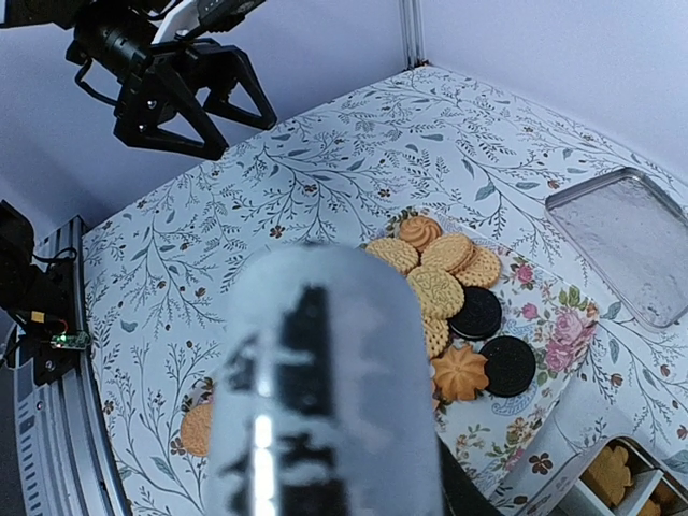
### Could you estimate how far pixel [367, 106] is from the camera? (Unit: m) Leave out the unit.
0.561

### Range to pixel [567, 258]? (Unit: m) Leave out the unit.
0.307

### Can you see whether pixel [579, 219] or pixel [189, 486] is farther from the camera?
pixel [579, 219]

### Between pixel [152, 122] and pixel [367, 106], how far is it? (Unit: m) Leave out the unit.
0.403

### What depth would a depth sensor at the camera report for pixel [459, 456]? (Unit: m) Leave out the unit.
0.213

### Tell me how far into the scene pixel [556, 212] sits, measured from the camera. (Unit: m) Leave out the unit.
0.343

